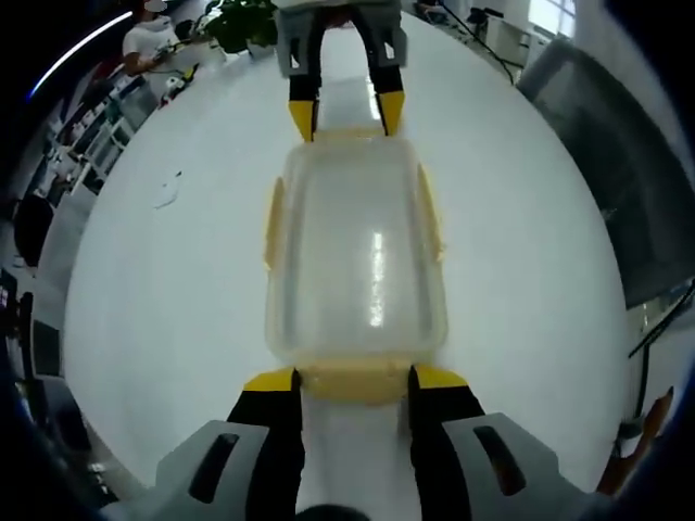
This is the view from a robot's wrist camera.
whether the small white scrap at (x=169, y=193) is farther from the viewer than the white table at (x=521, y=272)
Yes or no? yes
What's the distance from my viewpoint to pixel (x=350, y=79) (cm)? 29.0cm
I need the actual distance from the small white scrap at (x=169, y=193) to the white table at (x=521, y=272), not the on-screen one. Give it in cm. 43.4cm
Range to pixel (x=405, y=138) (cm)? 21.9cm
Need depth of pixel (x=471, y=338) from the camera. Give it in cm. 14.4cm
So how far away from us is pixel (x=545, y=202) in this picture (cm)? 17.4cm
